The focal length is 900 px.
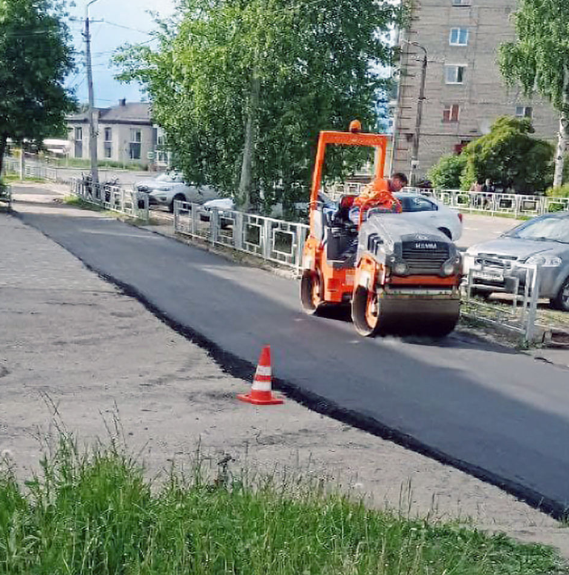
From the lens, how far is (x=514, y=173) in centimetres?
4730

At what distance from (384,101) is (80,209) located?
15.4m

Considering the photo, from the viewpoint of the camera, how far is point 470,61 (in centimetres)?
5798

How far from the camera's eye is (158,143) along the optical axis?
25.7 m

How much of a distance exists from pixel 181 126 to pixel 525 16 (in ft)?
82.2

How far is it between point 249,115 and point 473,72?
3889cm

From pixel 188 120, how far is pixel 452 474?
59.8ft

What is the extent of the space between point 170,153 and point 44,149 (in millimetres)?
15690

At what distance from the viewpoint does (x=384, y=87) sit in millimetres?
23331

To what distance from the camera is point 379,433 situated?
7311mm

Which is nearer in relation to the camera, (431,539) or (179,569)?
(179,569)

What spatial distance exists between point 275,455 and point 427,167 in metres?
53.8

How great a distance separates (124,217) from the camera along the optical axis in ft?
101

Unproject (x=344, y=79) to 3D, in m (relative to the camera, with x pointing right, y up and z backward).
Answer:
(1.50, 5.20, -22.53)

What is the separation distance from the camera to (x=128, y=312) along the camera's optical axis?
12383 millimetres

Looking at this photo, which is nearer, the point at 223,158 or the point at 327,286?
the point at 327,286

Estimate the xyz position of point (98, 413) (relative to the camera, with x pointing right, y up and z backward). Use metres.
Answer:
(-1.50, -1.02, -7.26)

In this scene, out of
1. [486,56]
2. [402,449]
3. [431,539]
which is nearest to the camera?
[431,539]

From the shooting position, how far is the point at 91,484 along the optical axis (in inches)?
169

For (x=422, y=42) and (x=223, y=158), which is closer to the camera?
(x=223, y=158)

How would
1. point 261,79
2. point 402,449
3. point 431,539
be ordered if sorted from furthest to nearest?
1. point 261,79
2. point 402,449
3. point 431,539

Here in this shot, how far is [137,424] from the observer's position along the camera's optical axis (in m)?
7.05

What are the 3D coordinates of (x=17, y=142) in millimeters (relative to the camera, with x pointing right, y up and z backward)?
(-10960, 5947, -37018)
